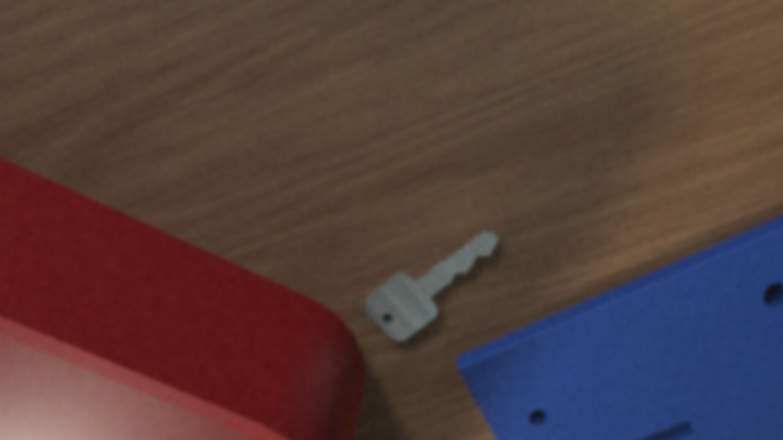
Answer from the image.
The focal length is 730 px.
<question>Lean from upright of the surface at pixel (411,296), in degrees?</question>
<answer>89</answer>
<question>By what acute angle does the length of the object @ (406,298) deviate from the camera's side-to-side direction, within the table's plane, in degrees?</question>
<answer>40</answer>
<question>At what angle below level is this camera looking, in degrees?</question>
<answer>72</answer>
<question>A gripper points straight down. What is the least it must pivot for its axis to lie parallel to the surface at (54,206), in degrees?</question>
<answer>0</answer>
